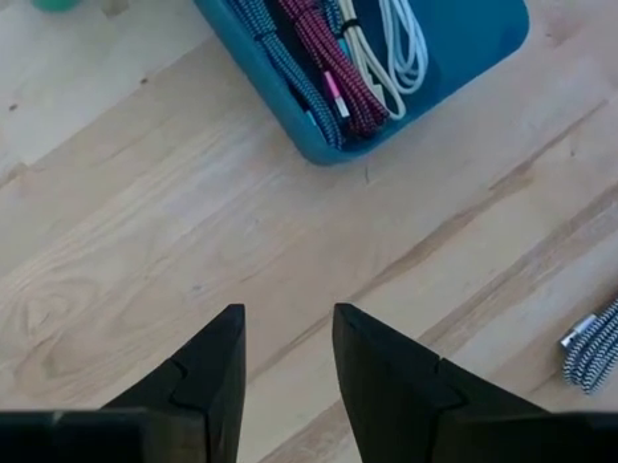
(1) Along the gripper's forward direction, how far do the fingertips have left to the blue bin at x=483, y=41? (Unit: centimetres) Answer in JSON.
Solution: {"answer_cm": 16.8}
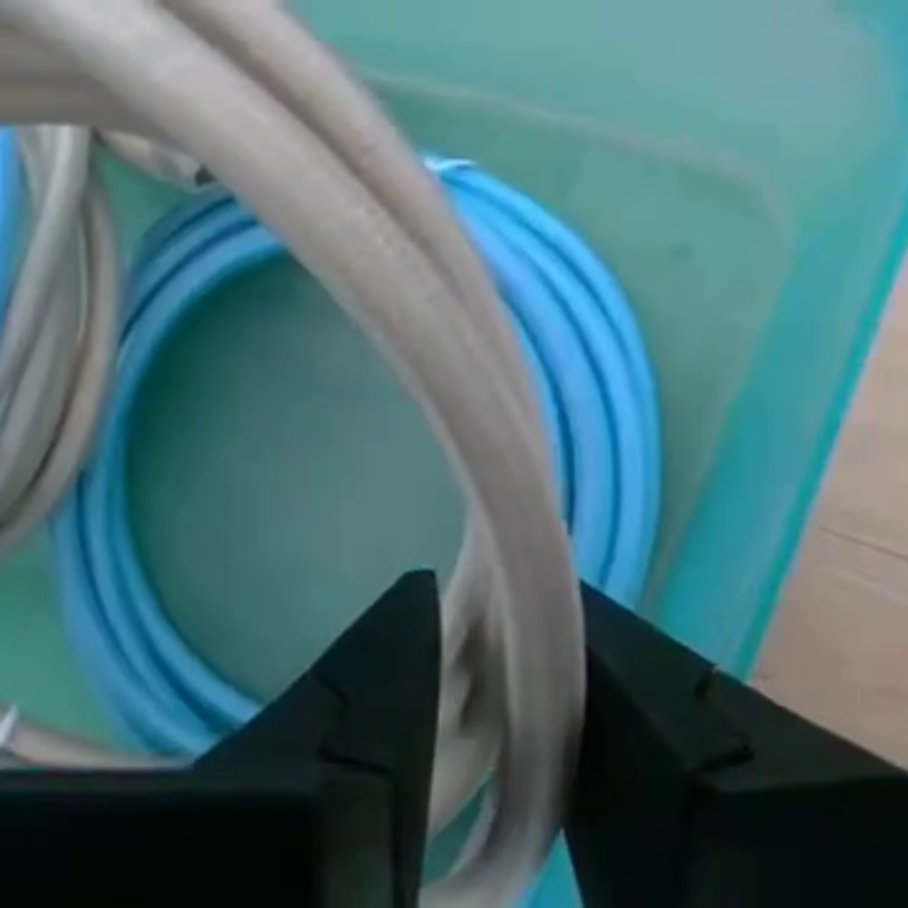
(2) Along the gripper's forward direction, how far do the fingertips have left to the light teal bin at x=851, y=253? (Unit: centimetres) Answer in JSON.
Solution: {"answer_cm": 4.4}
